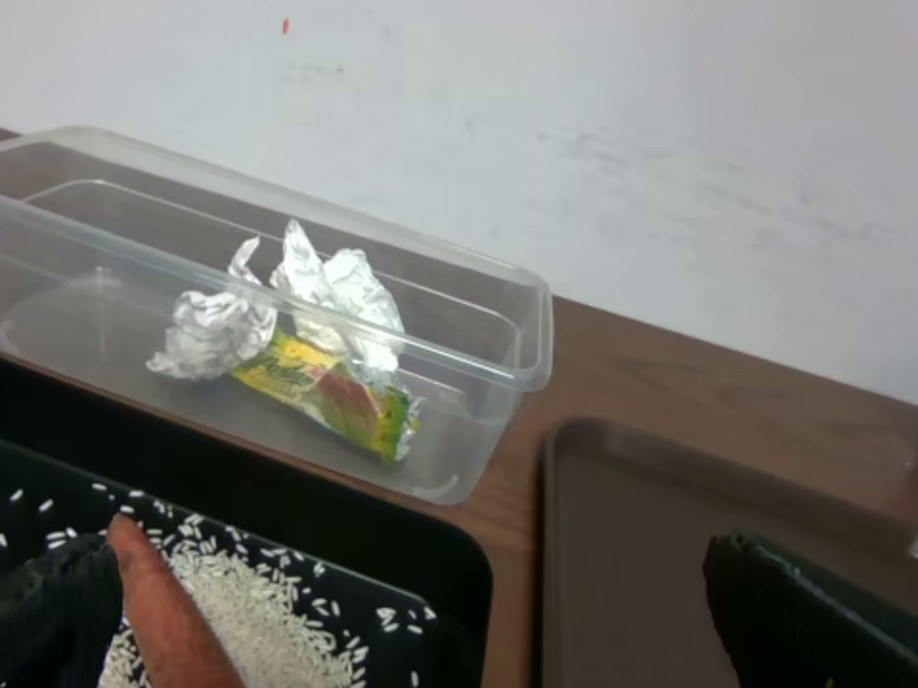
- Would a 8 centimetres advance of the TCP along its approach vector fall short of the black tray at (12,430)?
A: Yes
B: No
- A
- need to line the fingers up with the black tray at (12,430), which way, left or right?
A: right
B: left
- B
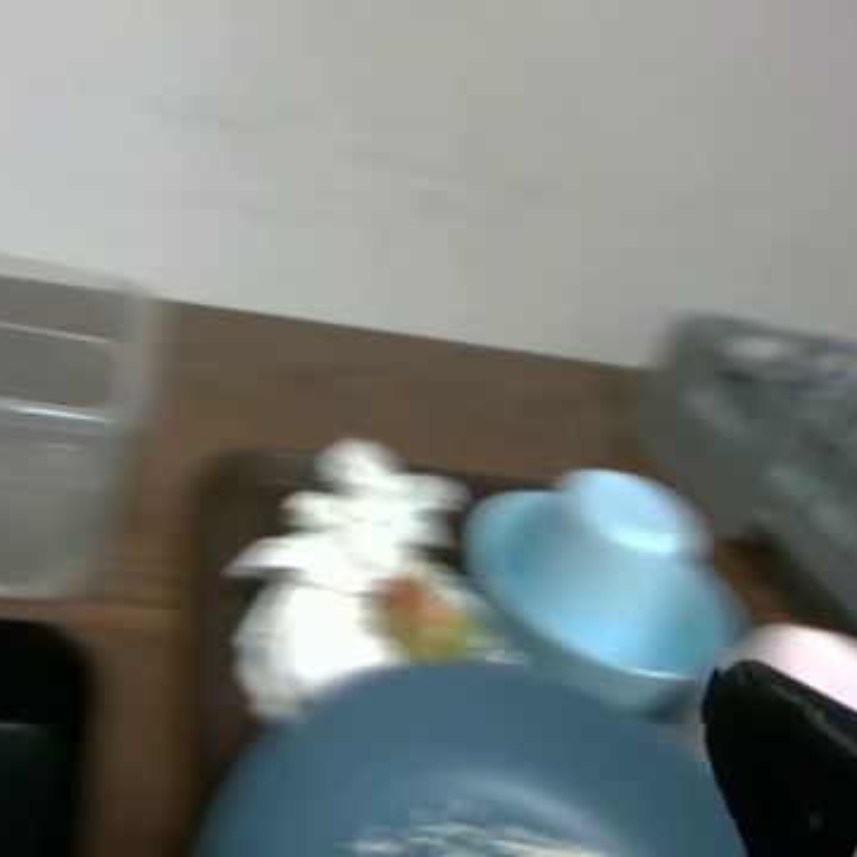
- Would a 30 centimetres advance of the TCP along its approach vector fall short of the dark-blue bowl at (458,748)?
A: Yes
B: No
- B
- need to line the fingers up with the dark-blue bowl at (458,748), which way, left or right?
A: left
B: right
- B
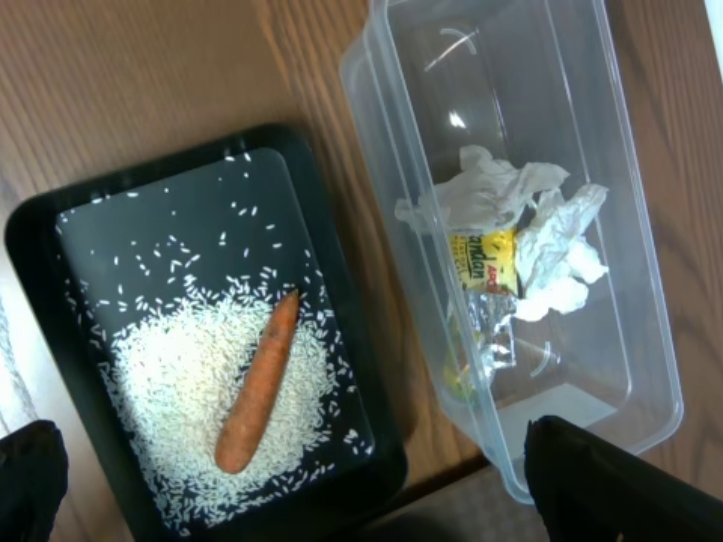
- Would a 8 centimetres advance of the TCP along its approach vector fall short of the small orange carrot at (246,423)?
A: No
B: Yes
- B
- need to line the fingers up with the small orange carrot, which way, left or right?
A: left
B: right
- A
